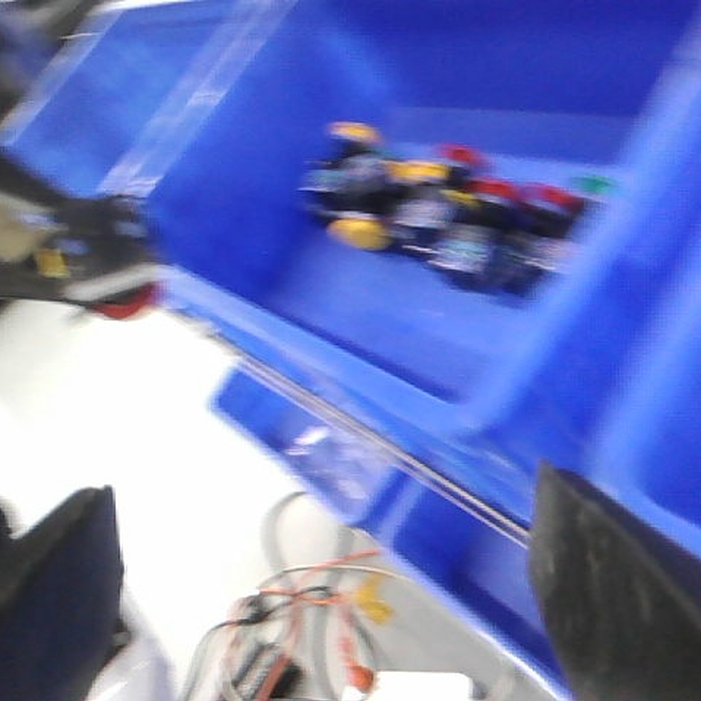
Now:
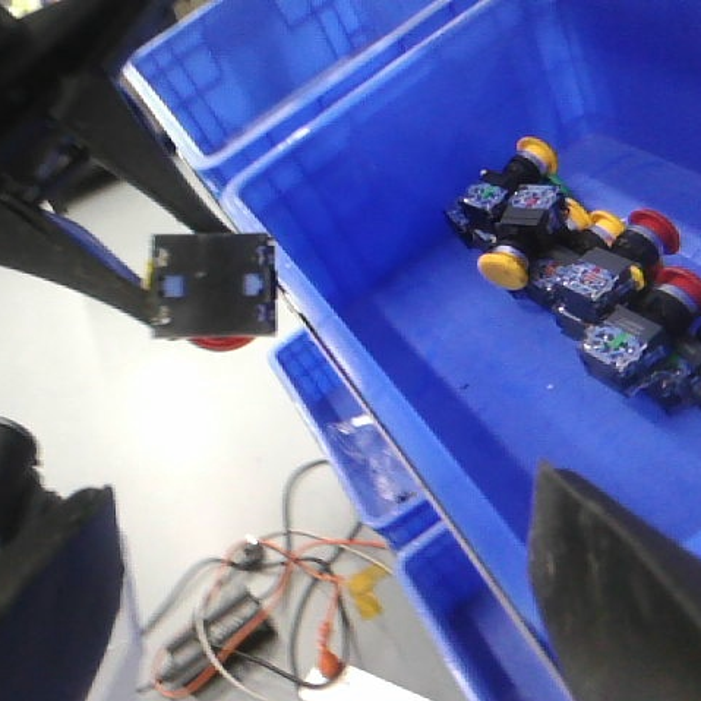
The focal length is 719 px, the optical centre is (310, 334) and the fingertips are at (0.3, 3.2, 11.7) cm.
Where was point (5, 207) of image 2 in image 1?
out of view
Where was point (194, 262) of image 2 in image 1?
[85, 224]
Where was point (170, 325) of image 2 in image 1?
[77, 274]
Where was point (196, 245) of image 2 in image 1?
[82, 211]
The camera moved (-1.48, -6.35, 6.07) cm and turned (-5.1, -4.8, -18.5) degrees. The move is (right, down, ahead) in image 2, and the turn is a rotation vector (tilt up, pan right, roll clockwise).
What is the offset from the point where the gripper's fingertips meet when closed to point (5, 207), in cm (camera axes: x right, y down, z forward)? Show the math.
Match in image 1: out of view, so can't triangulate
Estimated depth ≈ 22.3 cm
Right of the camera = (x − centre x) × depth ÷ focal length = (5 − 310) × 22.3 ÷ 719 = -9.5 cm
Down from the camera = (y − centre y) × depth ÷ focal length = (207 − 334) × 22.3 ÷ 719 = -3.9 cm
Offset = (right, down, depth) − fingertips = (-9.5, -3.9, 22.3) − (0.3, 3.2, 11.7) = (-9.8, -7.1, 10.6) cm
Between the fingers? no
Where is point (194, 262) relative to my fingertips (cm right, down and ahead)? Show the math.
Match in image 1: (85, 224)
Lens distortion: small
Without the rotation = (85, 224) rotated by (5.1, 4.8, 18.5) degrees = (201, 105)
Disparity in y = 105 − 262 = -157 px
Pixels from centre = 105 − 334 = -229 px
Depth = (focal length × move down − pixels from centre × move ahead) ÷ disparity = (719 × (-6.35) − (-229) × 6.07) ÷ (-157) = (-4565.65 − (-1390.03)) ÷ (-157) = -3175.62 ÷ (-157) = 20.2 cm
Right of the camera = (x − centre x) × depth ÷ focal length = (194 − 310) × 20.2 ÷ 719 = -3.3 cm
Down from the camera = (y − centre y) × depth ÷ focal length = (262 − 334) × 20.2 ÷ 719 = -2.0 cm
Offset = (right, down, depth) − fingertips = (-3.3, -2.0, 20.2) − (0.3, 3.2, 11.7) = (-3.6, -5.2, 8.5) cm
Between the fingers? no
